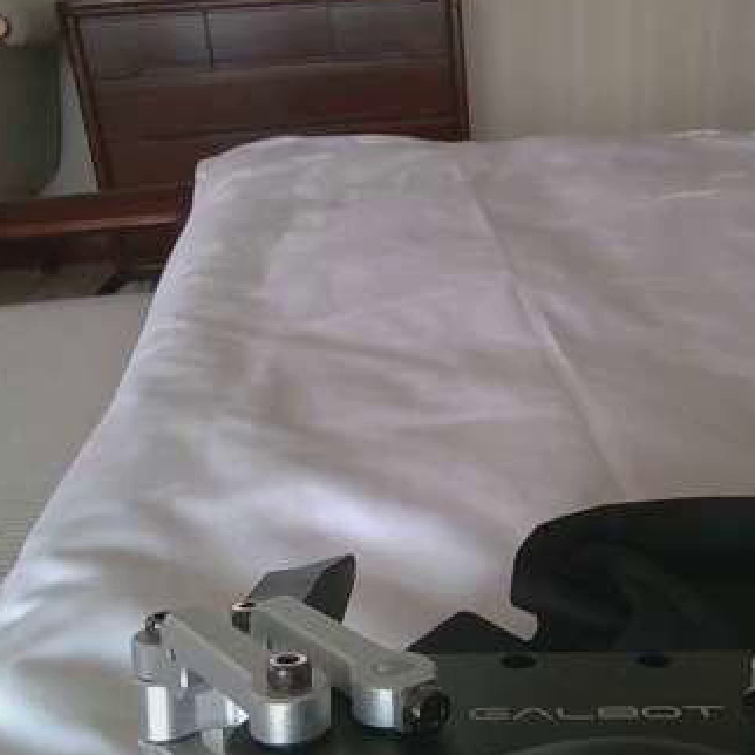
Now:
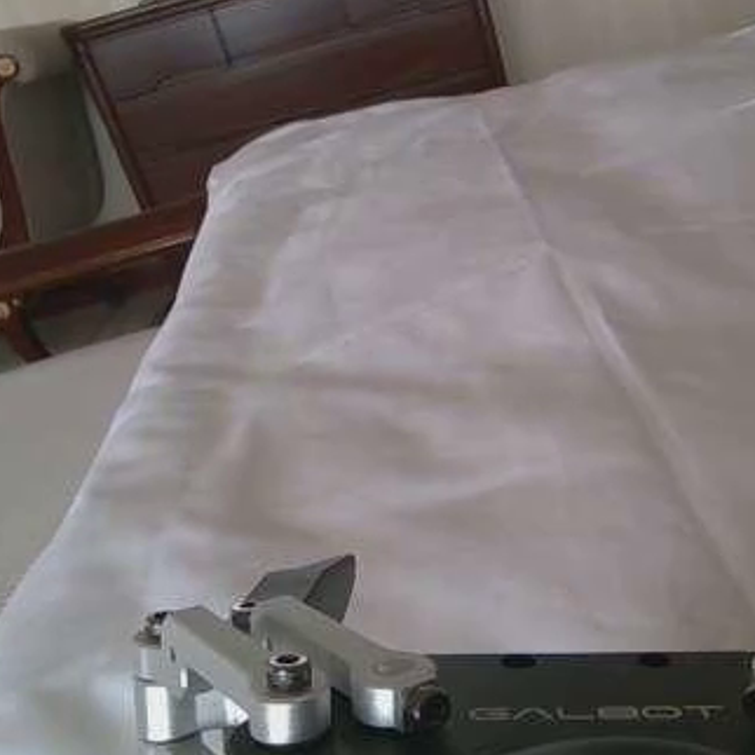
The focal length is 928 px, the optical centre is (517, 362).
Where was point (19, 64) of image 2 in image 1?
[11, 27]
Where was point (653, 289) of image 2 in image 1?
[587, 318]
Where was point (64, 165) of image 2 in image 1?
[29, 129]
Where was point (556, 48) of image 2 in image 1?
[519, 111]
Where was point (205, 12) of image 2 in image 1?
[197, 14]
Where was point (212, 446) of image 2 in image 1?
[238, 376]
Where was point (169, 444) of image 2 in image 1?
[201, 370]
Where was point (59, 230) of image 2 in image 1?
[13, 191]
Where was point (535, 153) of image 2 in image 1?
[503, 203]
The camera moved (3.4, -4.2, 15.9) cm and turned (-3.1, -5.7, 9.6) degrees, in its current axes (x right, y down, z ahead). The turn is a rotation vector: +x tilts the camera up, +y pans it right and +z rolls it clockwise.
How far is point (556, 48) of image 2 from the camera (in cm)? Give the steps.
Same point in image 1: (519, 111)
Lens distortion: small
With the camera's turn undone = (519, 111) rotated by (3.1, 5.7, -9.6) degrees = (565, 51)
Parallax in x = 565 − 556 = 9 px, too small to triangulate
Estimated depth ≈ 318.9 cm
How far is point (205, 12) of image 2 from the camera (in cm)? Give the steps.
Same point in image 1: (197, 14)
Lens distortion: small
With the camera's turn undone = (197, 14) rotated by (3.1, 5.7, -9.6) degrees = (235, 18)
Parallax in x = 235 − 205 = 30 px
Pixels from centre = 235 − 517 = -282 px
Depth = (focal length × move right − pixels from centre × move ahead) ÷ parallax = (928 × 3.4 − (-282) × 15.9) ÷ 30 = (3155.2 − (-4483.8)) ÷ 30 = 7639 ÷ 30 = 254.6 cm
